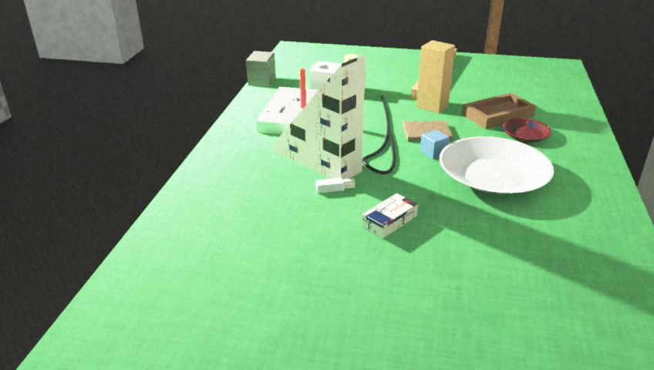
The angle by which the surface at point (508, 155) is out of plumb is 60°.
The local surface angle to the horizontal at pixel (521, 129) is 2°.
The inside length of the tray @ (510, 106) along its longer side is 3.2 inches.
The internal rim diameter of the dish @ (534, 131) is 2.5 inches.
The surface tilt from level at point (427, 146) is 90°.
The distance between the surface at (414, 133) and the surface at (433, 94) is 4.0 inches.
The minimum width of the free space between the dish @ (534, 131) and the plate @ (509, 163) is 1.4 inches.
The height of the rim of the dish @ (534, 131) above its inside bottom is 0.3 inches.
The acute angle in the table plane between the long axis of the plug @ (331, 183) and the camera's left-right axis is 10°.
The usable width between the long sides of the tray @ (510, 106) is 1.7 inches.
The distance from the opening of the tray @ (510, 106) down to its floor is 0.4 inches.
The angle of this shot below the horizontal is 32°.
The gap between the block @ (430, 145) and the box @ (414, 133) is 0.6 inches.
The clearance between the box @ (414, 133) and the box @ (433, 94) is 1.6 inches.
